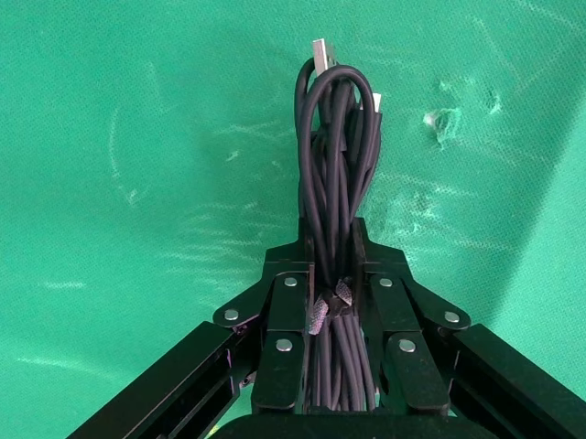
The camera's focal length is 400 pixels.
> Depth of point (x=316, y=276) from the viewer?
around 15 cm
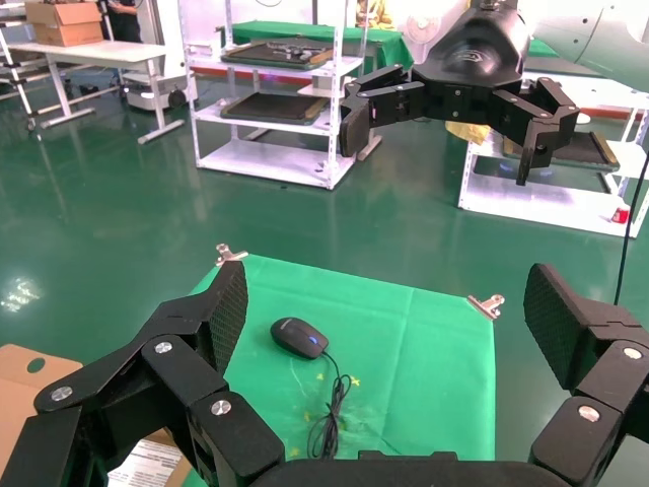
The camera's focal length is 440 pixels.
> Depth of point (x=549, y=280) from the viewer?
around 13 cm
